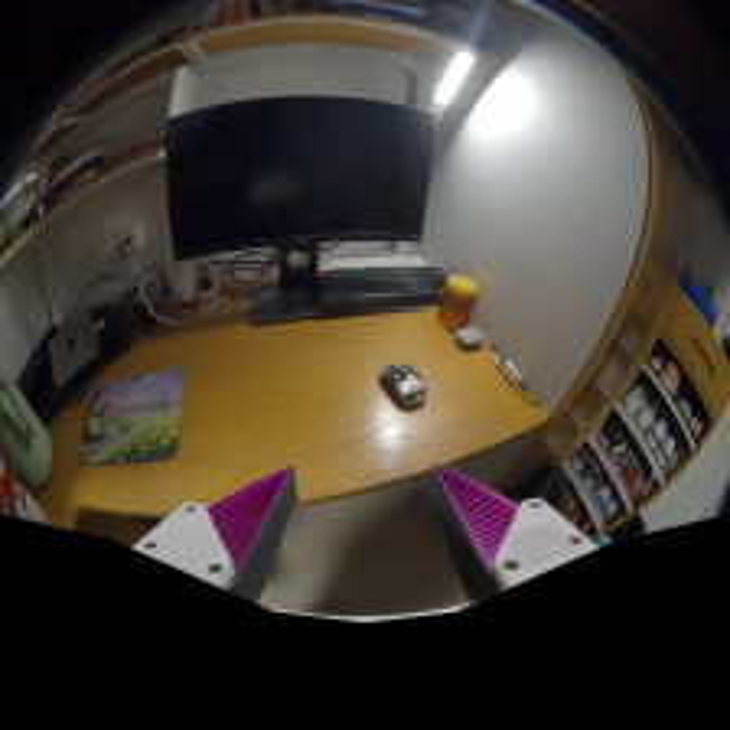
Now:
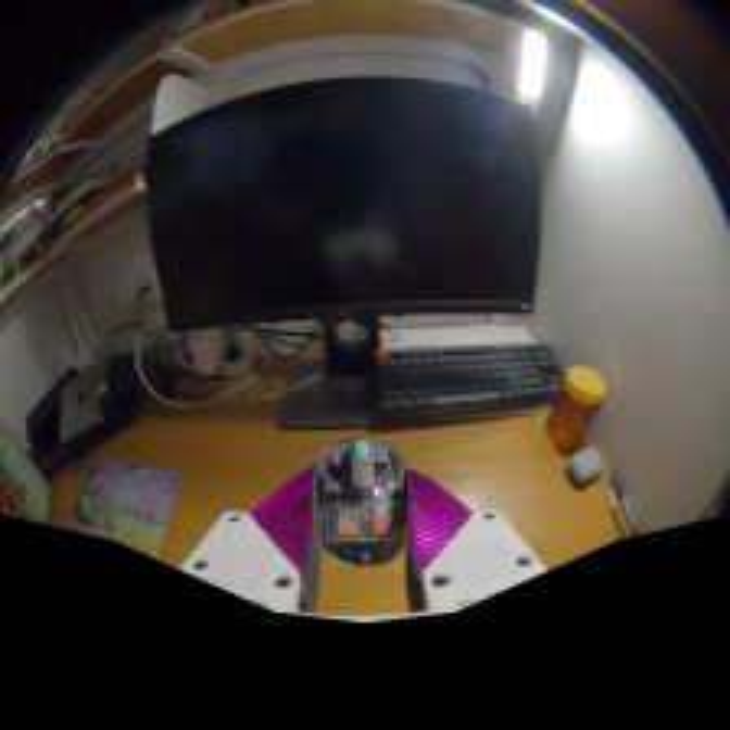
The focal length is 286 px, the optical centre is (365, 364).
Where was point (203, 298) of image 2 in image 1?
[206, 233]
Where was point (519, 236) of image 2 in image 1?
[412, 194]
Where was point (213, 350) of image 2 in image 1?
[191, 282]
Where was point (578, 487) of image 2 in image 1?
[465, 350]
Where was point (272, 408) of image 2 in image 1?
[244, 314]
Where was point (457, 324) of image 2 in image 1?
[371, 255]
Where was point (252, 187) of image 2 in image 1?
[250, 162]
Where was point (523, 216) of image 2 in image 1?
[415, 182]
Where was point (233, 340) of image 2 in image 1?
[205, 275]
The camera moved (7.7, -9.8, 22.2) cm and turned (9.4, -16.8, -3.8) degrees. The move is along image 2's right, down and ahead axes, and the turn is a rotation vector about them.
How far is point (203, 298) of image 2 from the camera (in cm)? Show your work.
In image 1: (206, 233)
Lens distortion: too large to triangulate
Estimated depth ≈ 34.7 cm
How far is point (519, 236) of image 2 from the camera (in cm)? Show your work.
In image 1: (412, 194)
Lens distortion: too large to triangulate
Estimated depth ≈ 31.5 cm
